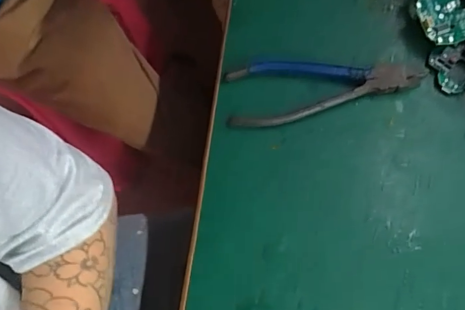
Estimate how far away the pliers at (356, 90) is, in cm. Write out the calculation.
Edge pixels: (226, 82), (419, 66)
Physical size across the line of sight: about 14.7 cm
Apparent size = sqrt((419 - 226)^2 + (82 - 66)^2) = 194 px
Focal length: about 400 px
Distance = focal length * physical size / apparent size = 400 * 14.7 / 194 = 30.3 cm
